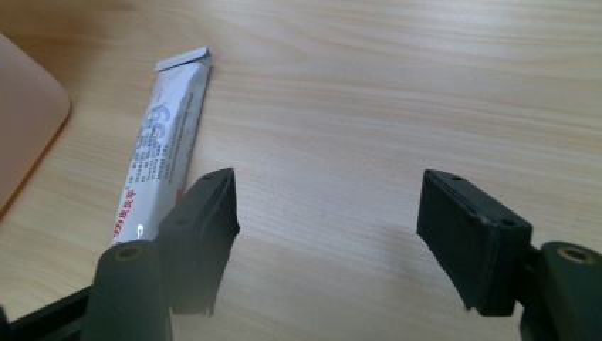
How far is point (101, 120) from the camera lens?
6.77 inches

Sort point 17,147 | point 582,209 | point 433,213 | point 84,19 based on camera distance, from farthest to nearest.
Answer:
point 84,19, point 17,147, point 582,209, point 433,213

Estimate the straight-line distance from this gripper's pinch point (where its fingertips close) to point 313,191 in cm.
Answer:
2.7

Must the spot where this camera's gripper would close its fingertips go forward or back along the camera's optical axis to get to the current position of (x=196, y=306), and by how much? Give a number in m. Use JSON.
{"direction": "back", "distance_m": 0.046}

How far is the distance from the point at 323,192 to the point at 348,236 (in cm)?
2.2

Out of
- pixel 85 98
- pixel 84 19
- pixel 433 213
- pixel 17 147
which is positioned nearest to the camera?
pixel 433 213

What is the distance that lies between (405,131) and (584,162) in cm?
7.4

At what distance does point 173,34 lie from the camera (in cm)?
19.1

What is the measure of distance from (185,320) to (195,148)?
0.080 m

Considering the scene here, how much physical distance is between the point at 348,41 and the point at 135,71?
12.6 centimetres

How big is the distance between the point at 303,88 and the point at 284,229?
0.245 feet

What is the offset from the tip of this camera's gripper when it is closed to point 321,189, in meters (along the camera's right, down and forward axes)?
(0.001, 0.000, 0.027)

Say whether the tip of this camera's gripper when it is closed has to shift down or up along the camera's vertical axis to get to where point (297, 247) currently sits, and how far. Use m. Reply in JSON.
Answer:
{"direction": "down", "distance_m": 0.024}

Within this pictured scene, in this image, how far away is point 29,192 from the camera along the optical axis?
6.26 inches

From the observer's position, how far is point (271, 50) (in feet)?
0.574

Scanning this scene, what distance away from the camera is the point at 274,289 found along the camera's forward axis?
12.5 centimetres

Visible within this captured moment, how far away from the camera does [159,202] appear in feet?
0.442

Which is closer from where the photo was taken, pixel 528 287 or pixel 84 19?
pixel 528 287

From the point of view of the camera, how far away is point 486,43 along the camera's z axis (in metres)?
0.158

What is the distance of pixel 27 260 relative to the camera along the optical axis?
144 millimetres

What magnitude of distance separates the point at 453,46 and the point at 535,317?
140 mm

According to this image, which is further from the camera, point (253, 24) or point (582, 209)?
point (253, 24)

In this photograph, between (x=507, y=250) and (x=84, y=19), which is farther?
(x=84, y=19)

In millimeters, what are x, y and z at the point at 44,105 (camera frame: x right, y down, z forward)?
(-137, -35, 165)

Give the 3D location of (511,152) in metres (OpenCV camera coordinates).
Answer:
(0.093, -0.008, 0.135)

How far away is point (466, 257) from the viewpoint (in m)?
0.074

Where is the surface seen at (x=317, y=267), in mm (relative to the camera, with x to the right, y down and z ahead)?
(7, 39, 126)
